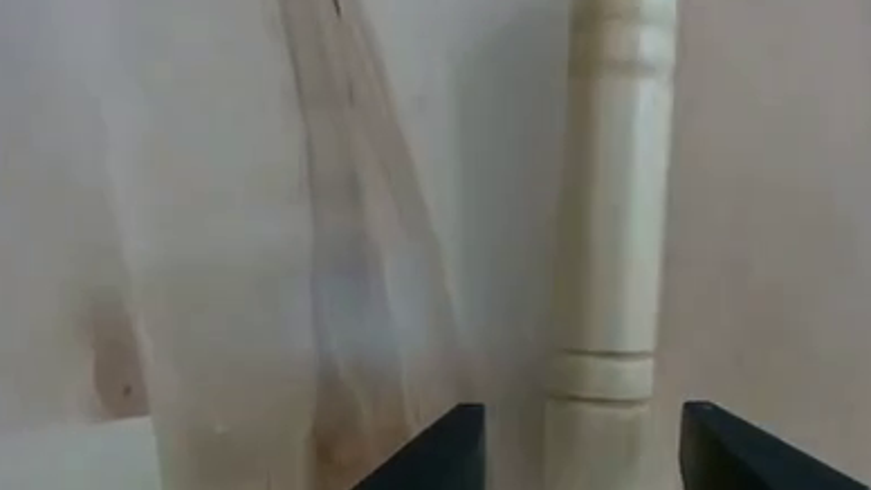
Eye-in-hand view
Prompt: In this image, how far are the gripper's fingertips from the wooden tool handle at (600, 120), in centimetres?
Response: Around 4.8 centimetres.

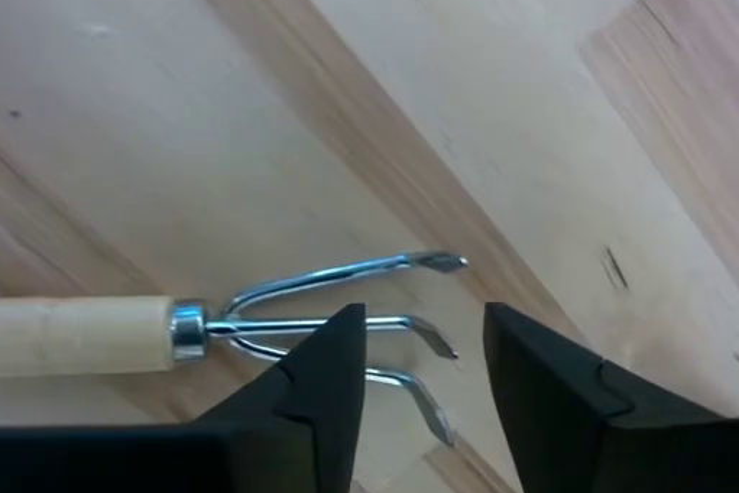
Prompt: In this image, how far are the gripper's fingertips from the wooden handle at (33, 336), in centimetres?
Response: Around 8.9 centimetres.

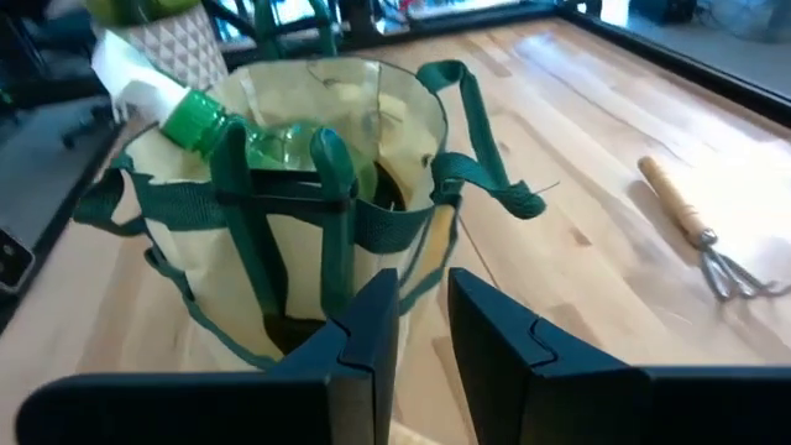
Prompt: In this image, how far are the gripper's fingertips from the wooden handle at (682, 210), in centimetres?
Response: Around 29.9 centimetres.

